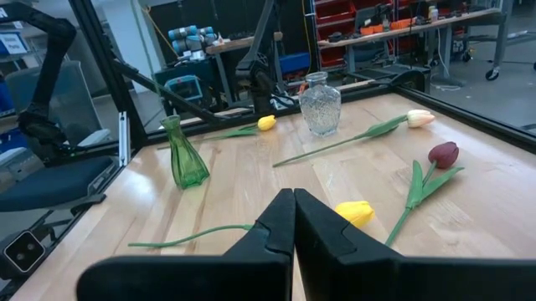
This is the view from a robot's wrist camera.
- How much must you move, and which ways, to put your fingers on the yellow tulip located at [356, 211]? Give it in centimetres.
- right: 8.7 centimeters, down: 11.4 centimeters, forward: 16.5 centimeters
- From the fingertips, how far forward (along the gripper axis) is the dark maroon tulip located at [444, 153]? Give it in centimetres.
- ~26.6 centimeters
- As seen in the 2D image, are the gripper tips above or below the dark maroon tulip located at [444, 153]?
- below
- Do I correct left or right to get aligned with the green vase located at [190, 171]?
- left
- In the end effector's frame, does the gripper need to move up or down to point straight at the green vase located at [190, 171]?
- down
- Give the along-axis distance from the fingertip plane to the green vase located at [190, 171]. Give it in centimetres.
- ~35.7 centimeters
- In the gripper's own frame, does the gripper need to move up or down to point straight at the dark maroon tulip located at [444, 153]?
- down
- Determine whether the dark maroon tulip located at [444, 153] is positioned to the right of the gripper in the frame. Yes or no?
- yes
